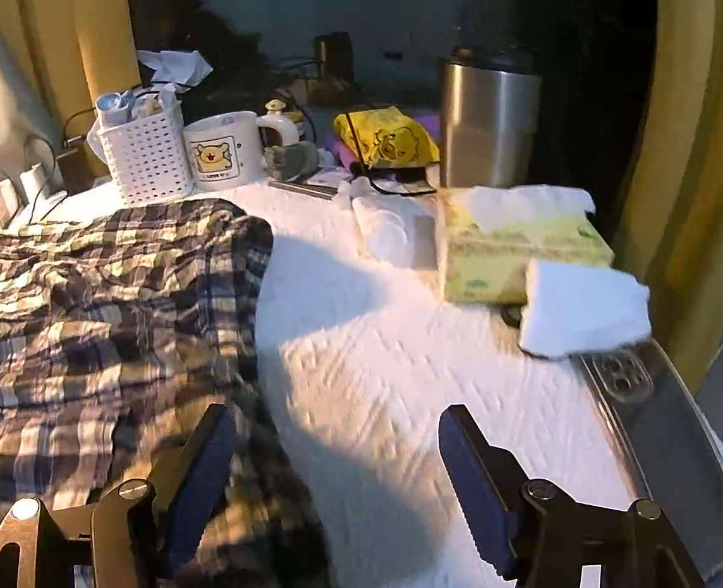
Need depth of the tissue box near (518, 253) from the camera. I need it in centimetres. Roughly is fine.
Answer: The camera is 23 centimetres from the tissue box near (518, 253).
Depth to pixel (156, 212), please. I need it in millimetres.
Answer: It's about 334 millimetres away.
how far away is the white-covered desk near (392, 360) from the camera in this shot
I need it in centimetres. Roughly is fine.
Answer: About 23 centimetres.
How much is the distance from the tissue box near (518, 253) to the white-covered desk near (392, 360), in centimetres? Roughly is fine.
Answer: Estimated: 11 centimetres.
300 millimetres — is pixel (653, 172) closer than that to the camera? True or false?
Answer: False
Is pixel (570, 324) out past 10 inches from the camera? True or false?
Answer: False
